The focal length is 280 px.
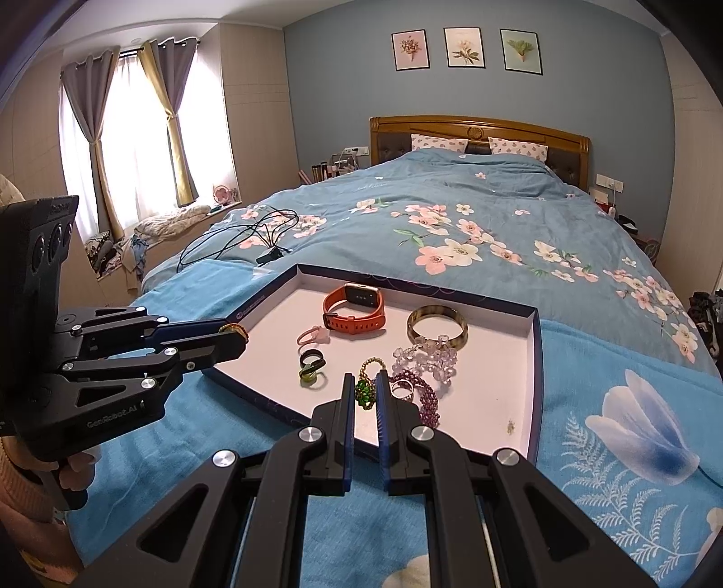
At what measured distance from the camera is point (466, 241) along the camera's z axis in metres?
0.582

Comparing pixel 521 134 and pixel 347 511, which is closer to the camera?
pixel 347 511

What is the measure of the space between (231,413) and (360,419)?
0.113 m

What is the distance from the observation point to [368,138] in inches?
84.74

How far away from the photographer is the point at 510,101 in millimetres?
1389

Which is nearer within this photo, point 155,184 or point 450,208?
point 450,208

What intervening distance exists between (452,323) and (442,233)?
14.87 inches

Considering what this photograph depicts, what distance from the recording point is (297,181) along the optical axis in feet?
8.933

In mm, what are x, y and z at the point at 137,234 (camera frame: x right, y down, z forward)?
(-1748, -613, 1556)

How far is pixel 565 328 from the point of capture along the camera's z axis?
0.241m

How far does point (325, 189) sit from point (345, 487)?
1352mm

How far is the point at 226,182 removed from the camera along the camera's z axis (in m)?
2.162

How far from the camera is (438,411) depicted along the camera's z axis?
200mm

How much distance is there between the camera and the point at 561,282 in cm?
46.9

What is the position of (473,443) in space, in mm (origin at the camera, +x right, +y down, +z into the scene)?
(80, 94, 173)

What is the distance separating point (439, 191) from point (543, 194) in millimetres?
780

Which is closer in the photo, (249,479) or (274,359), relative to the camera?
(249,479)
